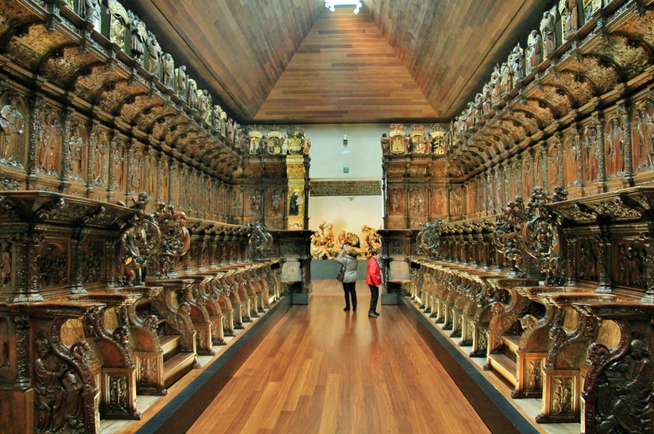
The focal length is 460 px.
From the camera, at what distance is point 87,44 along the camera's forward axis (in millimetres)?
5125

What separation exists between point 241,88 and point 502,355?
1082cm

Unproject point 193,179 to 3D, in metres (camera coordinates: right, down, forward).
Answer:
(-3.12, -0.87, 10.83)

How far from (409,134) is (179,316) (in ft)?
36.8

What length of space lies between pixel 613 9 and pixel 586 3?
1.24 meters

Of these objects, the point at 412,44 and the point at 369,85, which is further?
the point at 369,85

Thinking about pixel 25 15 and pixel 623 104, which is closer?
pixel 25 15

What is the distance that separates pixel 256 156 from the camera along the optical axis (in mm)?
12875

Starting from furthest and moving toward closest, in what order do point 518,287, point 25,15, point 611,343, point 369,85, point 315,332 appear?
1. point 369,85
2. point 315,332
3. point 25,15
4. point 518,287
5. point 611,343

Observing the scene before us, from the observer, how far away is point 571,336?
2.70 metres

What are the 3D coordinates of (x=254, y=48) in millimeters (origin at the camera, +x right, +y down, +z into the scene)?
(-1806, -4208, 11555)

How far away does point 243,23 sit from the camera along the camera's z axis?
33.4ft

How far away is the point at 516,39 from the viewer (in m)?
9.55

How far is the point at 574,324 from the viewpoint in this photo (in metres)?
3.14

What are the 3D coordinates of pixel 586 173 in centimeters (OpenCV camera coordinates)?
(381, -64, 680)

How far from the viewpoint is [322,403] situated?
3838mm

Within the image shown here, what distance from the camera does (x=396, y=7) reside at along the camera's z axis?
1167 centimetres

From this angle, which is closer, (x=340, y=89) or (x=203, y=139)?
(x=203, y=139)

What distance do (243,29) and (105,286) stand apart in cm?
799

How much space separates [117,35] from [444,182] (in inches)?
358

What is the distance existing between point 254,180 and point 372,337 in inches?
310

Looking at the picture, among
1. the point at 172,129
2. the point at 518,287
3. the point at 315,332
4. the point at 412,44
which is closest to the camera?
the point at 518,287

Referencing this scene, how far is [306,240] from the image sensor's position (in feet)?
36.4
